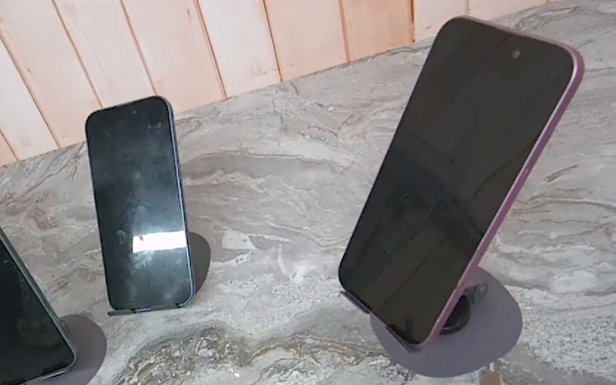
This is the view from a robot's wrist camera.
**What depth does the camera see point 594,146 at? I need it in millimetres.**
448 mm

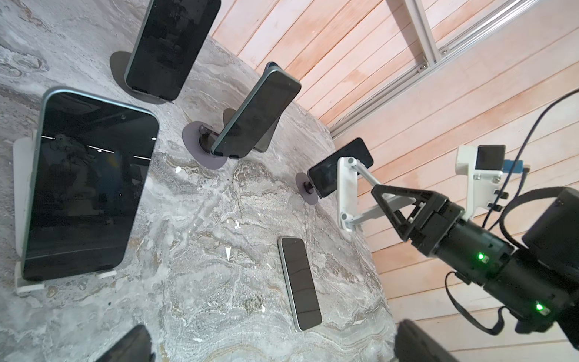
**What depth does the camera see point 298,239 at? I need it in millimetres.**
482 mm

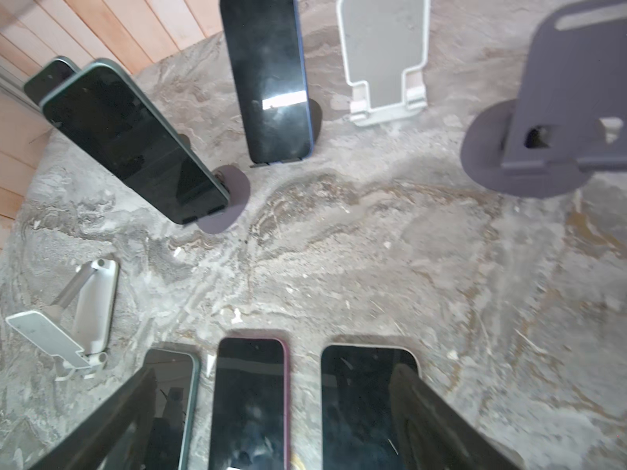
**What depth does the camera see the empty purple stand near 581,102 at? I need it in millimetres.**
170 mm

